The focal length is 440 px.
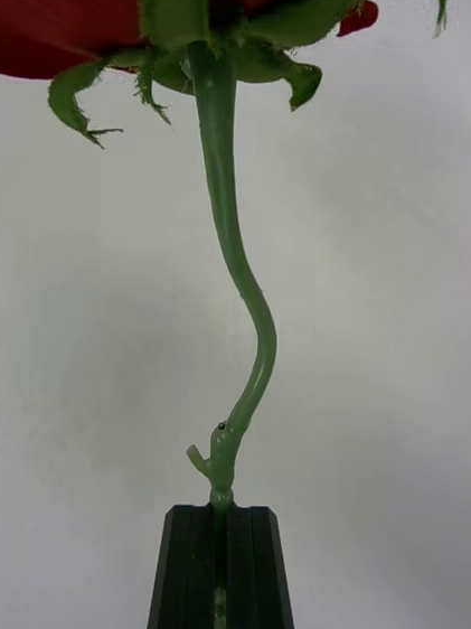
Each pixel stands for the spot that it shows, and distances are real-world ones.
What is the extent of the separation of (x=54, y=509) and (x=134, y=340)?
0.089 meters

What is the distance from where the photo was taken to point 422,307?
0.747ft

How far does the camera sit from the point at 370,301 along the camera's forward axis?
22.7 centimetres

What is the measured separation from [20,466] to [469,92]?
311 millimetres

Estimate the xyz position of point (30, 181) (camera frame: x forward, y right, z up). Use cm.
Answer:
(23.0, -11.0, 7.2)

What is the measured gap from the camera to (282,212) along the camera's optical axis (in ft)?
0.762

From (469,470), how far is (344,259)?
0.394 ft

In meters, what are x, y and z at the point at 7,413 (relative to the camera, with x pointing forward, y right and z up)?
(0.214, -0.113, -0.049)

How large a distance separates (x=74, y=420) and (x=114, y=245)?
0.090 metres

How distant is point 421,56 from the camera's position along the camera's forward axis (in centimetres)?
24.7

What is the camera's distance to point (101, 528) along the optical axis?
209mm

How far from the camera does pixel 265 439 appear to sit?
0.710 feet

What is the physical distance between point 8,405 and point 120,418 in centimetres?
5.6

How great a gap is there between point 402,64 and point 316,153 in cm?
7.6

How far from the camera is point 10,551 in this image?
0.675 ft

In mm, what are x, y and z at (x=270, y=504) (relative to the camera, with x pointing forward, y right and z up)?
(212, 16, -90)

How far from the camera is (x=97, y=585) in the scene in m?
0.205

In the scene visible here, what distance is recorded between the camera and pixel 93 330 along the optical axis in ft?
0.724
